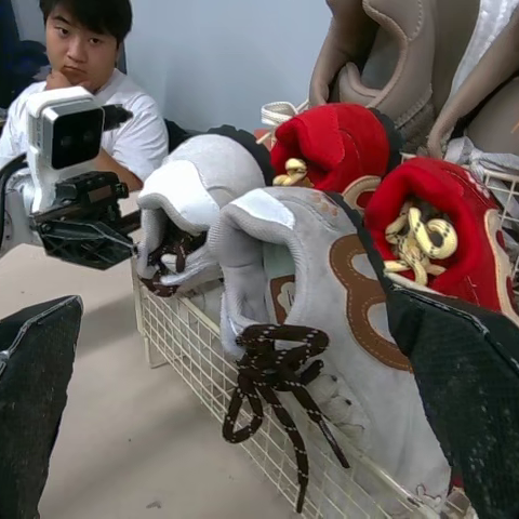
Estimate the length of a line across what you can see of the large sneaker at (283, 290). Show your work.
Actual size ~ 12.2 cm
Opposite edges: (251, 191), (340, 462)
Size in the image = sqrt((340 - 251)**2 + (462 - 191)**2) = 285 px
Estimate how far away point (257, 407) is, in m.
0.178
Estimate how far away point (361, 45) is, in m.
0.278
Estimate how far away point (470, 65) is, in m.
0.241
